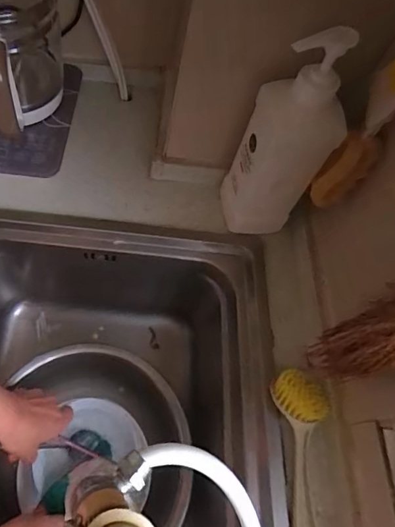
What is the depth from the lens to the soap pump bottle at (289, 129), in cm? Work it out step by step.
Edge pixels: (338, 26), (256, 234)
Real size across the line of sight ≈ 25.6 cm
Size in pixels = √((338 − 256)² + (234 − 26)²) = 224 px
Focal length ≈ 410 px
Depth = focal length × real size / size in pixels = 410 × 25.6 / 224 = 46.9 cm
